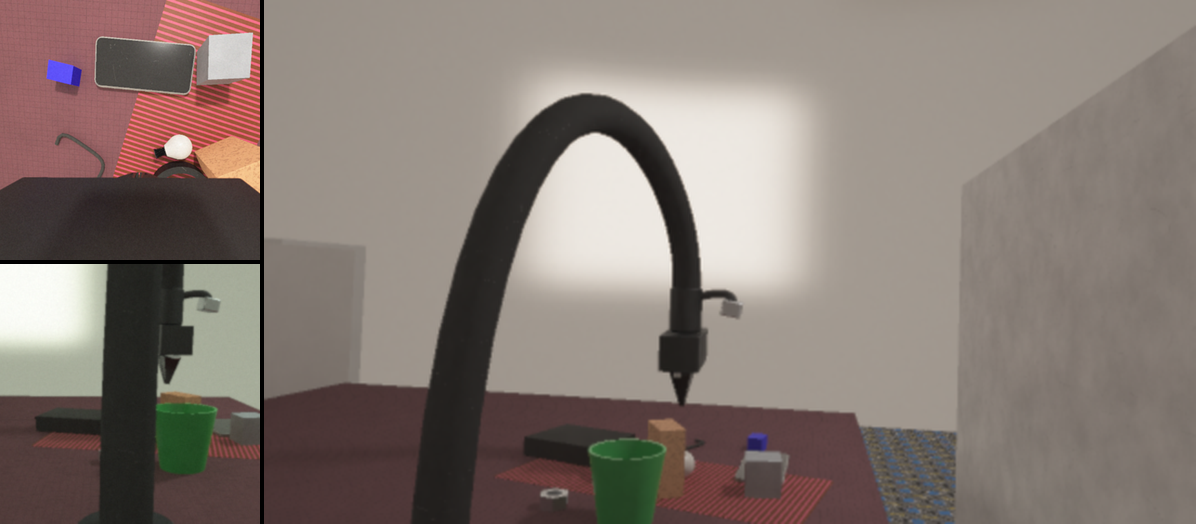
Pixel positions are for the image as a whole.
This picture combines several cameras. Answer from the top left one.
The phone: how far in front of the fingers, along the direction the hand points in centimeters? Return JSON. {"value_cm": 8.4}
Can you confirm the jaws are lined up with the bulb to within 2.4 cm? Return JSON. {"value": false}
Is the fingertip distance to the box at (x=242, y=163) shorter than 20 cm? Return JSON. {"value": true}
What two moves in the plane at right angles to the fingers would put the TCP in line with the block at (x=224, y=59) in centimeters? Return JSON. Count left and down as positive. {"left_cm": -9.8, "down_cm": -12.5}
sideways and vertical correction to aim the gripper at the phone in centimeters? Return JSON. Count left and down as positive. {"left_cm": -0.3, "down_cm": -13.0}
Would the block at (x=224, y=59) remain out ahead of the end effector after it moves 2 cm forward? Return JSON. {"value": true}
